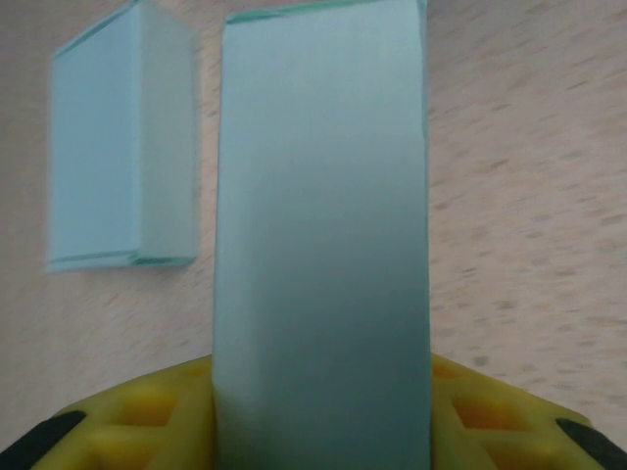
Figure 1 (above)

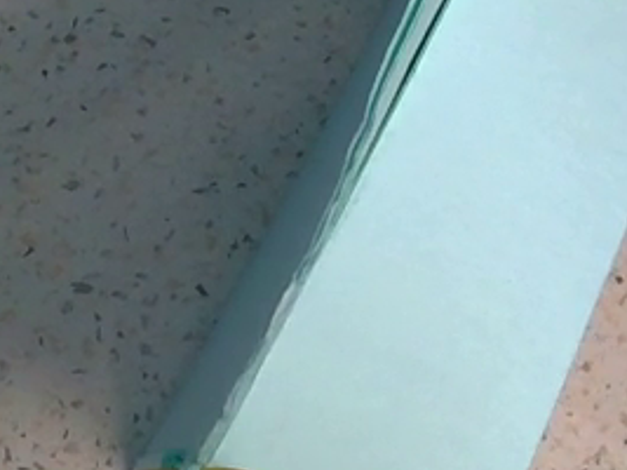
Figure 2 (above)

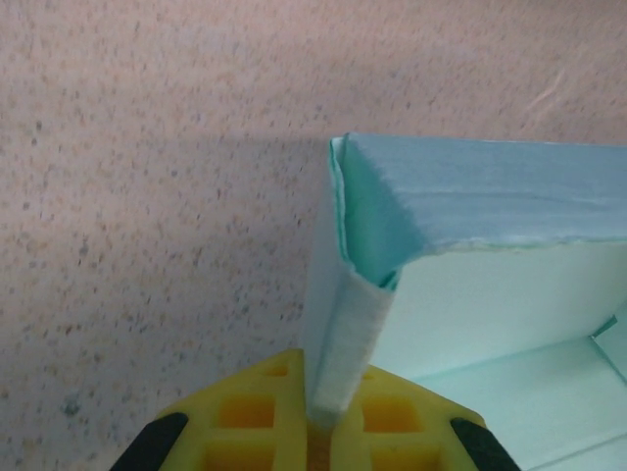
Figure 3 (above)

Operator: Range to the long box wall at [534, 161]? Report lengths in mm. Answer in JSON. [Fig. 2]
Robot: {"result_mm": 137}
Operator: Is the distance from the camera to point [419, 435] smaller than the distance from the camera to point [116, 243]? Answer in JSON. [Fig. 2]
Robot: {"result": true}
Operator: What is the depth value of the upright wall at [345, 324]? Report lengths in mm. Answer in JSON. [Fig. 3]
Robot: {"result_mm": 53}
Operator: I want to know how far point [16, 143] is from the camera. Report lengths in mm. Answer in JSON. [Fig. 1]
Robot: {"result_mm": 394}
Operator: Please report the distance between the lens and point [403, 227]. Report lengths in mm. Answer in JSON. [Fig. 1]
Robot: {"result_mm": 64}
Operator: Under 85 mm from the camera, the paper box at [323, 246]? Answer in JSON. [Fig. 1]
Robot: {"result": true}
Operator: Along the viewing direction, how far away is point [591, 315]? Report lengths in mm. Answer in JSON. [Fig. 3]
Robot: {"result_mm": 163}
